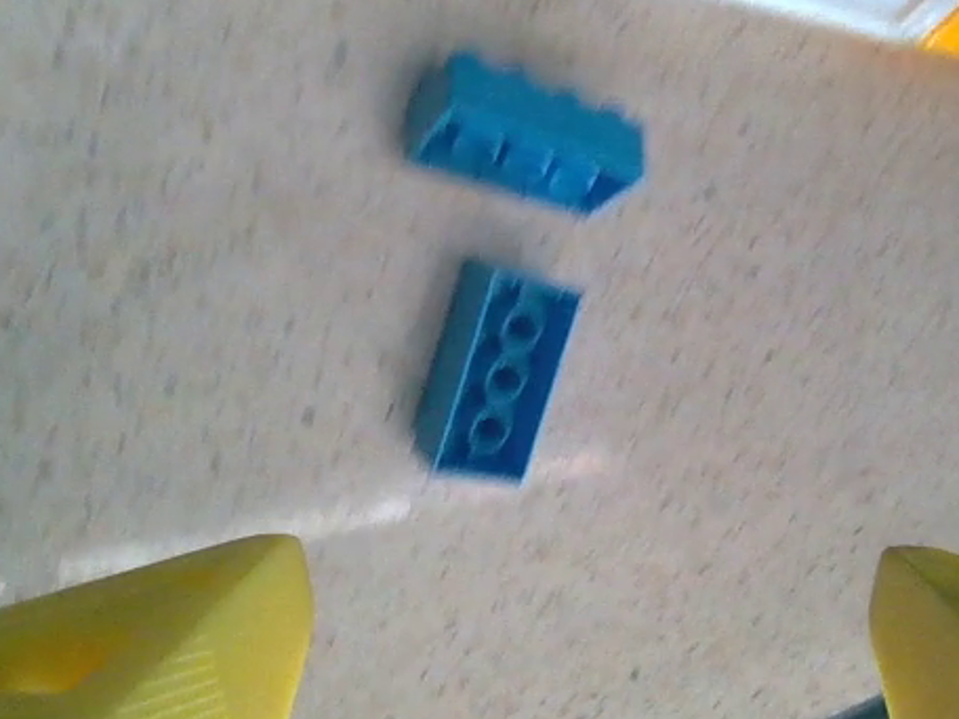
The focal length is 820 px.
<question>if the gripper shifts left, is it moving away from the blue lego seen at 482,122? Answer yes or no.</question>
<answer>no</answer>
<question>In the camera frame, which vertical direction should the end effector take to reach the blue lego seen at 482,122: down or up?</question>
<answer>up</answer>
